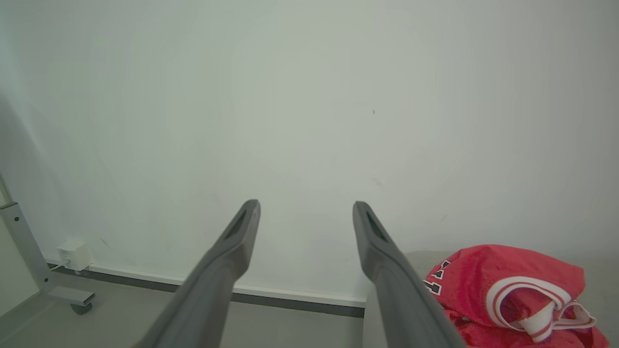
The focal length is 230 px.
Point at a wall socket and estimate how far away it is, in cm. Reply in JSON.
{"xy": [71, 250], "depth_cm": 79.4}
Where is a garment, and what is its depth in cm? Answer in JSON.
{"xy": [506, 289], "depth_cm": 22.8}
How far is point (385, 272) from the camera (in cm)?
7.2
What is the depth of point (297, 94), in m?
0.520
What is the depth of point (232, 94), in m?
0.545
